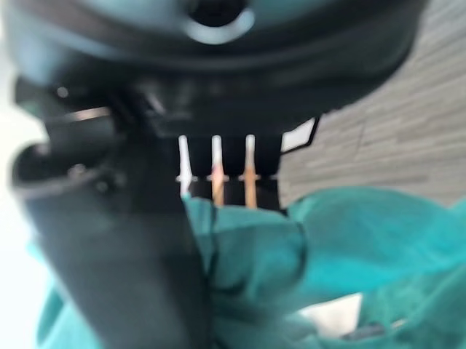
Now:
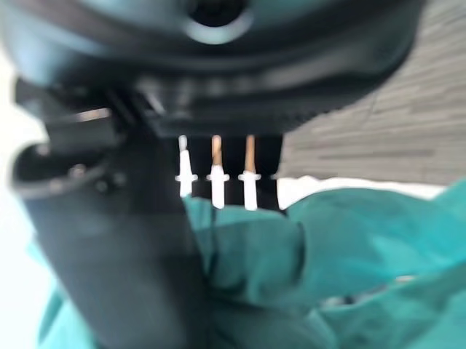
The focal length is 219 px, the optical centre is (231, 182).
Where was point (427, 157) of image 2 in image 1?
[422, 183]
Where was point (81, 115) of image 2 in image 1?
moved
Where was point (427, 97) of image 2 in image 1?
[410, 127]
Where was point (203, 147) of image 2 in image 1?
on the gripper
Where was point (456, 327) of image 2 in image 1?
out of view
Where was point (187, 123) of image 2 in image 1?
on the gripper
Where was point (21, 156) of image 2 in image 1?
on the gripper
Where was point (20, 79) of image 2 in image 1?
on the gripper
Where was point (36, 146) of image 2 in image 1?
on the gripper
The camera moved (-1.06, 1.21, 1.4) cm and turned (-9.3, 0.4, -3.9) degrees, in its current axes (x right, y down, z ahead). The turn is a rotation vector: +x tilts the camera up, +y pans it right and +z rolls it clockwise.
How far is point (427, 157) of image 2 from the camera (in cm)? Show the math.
Same point in image 1: (422, 183)
Lens distortion: small
Without the rotation = (422, 183) rotated by (9.3, -0.4, 3.9) degrees = (421, 160)
Disparity in x = 421 − 427 = -6 px, too small to triangulate
Depth by eye ≈ 79.7 cm
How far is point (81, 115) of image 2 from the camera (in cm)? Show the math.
Same point in image 1: it moved, so can't triangulate
Depth by eye ≈ 6.1 cm
